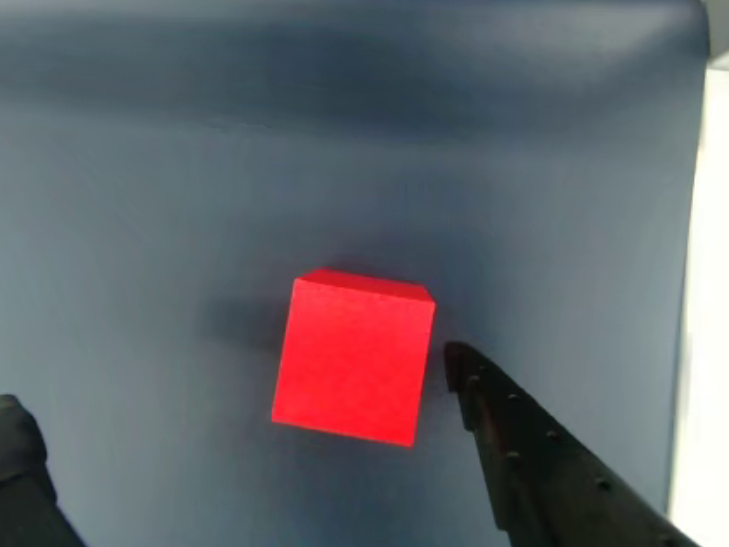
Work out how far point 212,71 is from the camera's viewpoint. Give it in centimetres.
Approximately 14.2cm
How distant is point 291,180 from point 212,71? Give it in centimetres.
Approximately 4.7cm
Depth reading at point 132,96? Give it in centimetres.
Approximately 14.4cm
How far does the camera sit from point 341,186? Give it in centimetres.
Approximately 14.8cm
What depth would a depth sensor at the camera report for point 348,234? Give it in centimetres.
Approximately 15.0cm
